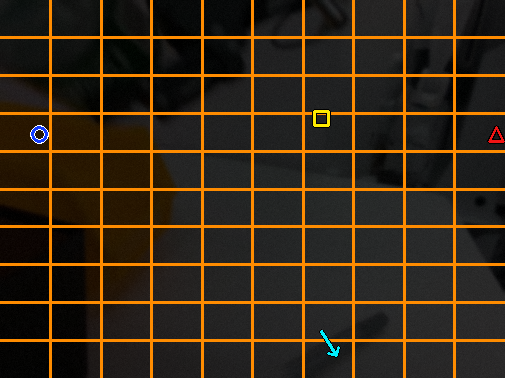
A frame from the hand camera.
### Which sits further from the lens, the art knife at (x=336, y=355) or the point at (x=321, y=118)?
point at (x=321, y=118)

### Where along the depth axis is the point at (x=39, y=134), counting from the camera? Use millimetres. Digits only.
476

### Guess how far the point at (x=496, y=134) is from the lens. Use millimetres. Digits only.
1916

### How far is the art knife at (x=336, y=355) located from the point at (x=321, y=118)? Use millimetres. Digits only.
479

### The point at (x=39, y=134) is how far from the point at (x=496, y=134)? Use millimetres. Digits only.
1874

